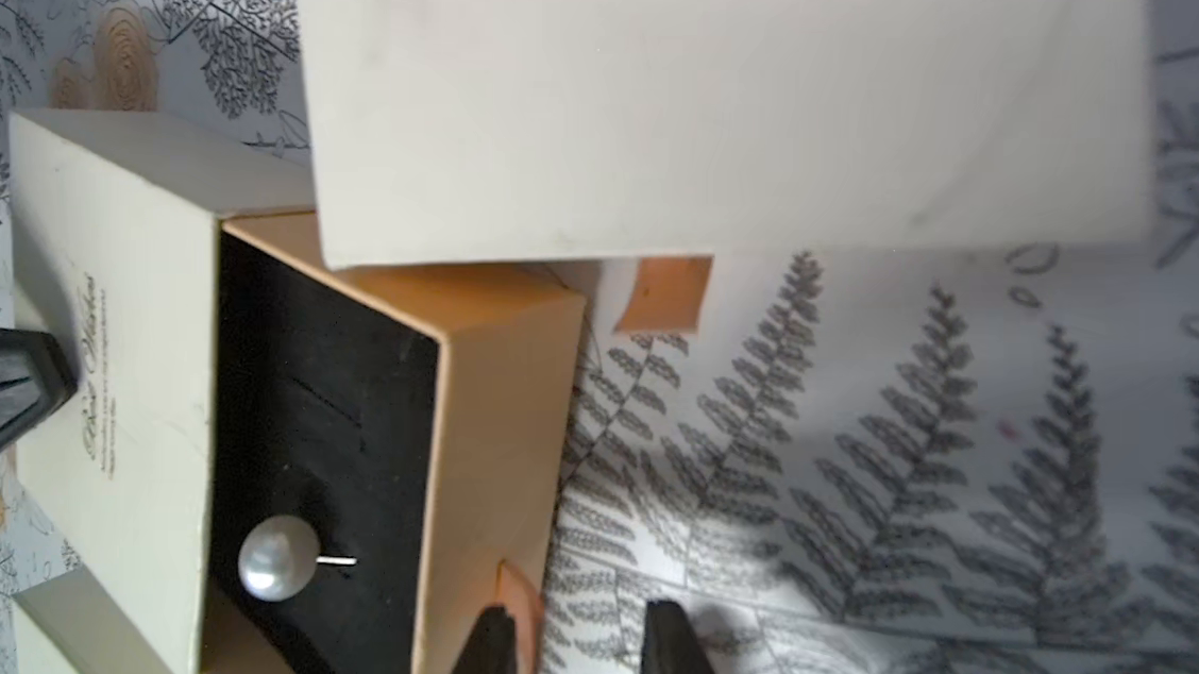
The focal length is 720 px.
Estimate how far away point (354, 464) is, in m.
0.127
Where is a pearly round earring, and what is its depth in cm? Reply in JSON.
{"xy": [281, 557], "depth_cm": 13.1}
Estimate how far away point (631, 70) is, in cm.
7.0
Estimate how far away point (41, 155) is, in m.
0.159
